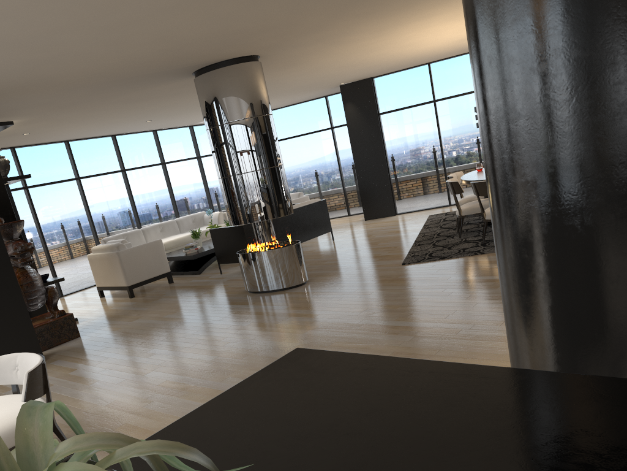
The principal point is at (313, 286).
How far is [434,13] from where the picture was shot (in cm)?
599

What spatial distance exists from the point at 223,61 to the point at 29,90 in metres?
2.03

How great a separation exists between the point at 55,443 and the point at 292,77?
8459mm

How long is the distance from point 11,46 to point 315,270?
175 inches

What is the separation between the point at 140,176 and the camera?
11.3 metres

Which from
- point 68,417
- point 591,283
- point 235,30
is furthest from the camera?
point 235,30

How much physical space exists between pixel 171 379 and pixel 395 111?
794 centimetres

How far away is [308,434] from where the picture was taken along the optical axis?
895mm

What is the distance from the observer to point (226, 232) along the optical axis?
8335 mm

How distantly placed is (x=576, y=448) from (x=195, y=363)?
425 cm

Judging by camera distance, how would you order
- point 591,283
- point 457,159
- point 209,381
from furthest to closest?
point 457,159 > point 209,381 > point 591,283

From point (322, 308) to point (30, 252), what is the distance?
3496 millimetres

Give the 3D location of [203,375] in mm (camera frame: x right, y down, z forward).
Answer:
(-892, 715, 4385)

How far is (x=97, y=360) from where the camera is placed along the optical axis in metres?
5.44

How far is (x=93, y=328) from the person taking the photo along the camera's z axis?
690 centimetres

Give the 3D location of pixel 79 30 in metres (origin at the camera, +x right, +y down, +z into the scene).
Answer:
(-1.71, -1.88, 3.96)

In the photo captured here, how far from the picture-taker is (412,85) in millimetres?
10405

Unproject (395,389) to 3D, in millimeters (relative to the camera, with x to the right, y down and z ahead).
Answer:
(151, 186, 989)

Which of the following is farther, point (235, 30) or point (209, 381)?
point (235, 30)

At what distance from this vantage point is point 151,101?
25.5ft

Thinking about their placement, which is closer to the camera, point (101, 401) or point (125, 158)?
point (101, 401)

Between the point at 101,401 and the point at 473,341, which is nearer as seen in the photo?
the point at 473,341

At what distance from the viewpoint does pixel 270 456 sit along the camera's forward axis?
33.6 inches
